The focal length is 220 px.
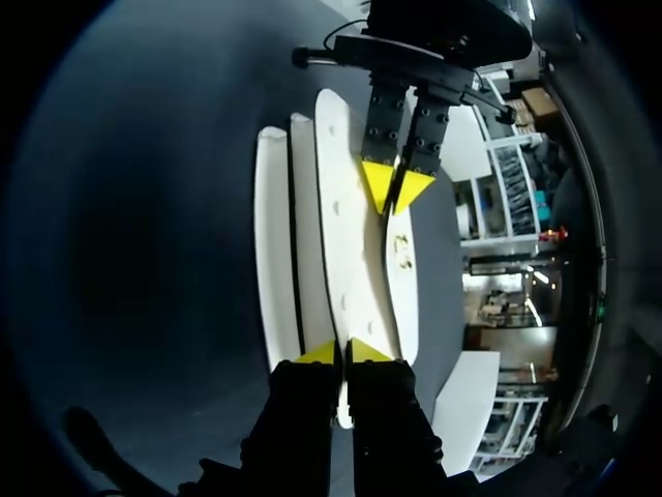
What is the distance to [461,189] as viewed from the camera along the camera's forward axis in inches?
96.27

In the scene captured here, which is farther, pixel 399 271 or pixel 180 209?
pixel 399 271

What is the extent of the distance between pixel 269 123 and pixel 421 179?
0.12 meters

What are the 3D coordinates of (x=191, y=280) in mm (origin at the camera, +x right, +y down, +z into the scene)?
(-82, 12, 100)

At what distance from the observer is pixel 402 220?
176mm

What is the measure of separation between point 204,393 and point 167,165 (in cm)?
13.5

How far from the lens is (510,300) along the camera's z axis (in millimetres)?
3229

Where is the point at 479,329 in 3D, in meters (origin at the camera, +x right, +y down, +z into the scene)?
(2.831, 1.473, 3.707)

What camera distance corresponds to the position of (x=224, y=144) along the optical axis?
116 millimetres

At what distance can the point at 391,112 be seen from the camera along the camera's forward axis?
0.358 ft

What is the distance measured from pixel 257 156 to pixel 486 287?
4.58 meters

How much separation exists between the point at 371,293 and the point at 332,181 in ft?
0.24

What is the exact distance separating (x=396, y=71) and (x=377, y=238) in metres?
0.11

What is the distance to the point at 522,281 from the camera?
305.7 cm

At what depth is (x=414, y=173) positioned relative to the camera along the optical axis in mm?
128

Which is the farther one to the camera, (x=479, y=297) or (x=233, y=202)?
(x=479, y=297)

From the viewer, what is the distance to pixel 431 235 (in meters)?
0.40

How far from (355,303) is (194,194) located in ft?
0.38

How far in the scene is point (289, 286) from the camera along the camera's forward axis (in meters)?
0.14

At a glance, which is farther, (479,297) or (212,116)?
(479,297)

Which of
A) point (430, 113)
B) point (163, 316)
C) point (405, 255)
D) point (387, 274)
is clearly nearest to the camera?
point (163, 316)

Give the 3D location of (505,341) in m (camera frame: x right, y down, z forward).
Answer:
(3.170, 1.610, 3.165)

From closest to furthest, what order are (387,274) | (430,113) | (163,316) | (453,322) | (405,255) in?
(163,316) < (430,113) < (387,274) < (405,255) < (453,322)
